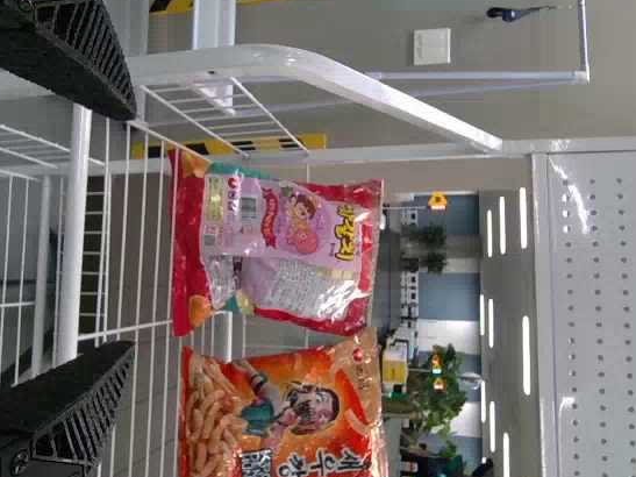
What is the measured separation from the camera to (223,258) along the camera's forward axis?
42.7 cm

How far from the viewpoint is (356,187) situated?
1.689 ft

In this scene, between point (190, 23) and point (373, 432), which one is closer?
point (373, 432)

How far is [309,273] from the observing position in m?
0.454

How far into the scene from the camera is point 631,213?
0.453 metres

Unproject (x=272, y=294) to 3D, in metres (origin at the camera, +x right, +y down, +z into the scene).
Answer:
(-0.044, 0.055, 0.448)

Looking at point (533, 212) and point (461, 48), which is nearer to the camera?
point (533, 212)

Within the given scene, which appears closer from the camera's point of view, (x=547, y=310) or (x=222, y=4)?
(x=547, y=310)

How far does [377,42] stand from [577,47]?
0.629 m

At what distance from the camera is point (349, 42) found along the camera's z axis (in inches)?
62.64

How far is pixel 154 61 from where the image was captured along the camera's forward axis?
29.8 centimetres

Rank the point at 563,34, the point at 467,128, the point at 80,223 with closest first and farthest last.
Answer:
the point at 80,223 → the point at 467,128 → the point at 563,34

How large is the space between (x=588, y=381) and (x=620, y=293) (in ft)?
0.301

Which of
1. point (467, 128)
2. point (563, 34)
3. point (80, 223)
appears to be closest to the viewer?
point (80, 223)

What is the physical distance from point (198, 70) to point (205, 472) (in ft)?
1.195

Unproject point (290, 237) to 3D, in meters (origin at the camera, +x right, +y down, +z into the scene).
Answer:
(-0.027, -0.001, 0.442)

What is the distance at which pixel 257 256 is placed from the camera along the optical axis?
0.425m

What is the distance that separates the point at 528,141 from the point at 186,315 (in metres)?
0.390

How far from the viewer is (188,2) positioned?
1715mm

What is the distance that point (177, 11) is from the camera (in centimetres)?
173.0

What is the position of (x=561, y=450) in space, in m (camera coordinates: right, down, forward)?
(0.240, 0.210, 0.452)

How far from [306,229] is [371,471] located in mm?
267

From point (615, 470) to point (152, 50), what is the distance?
1.862m
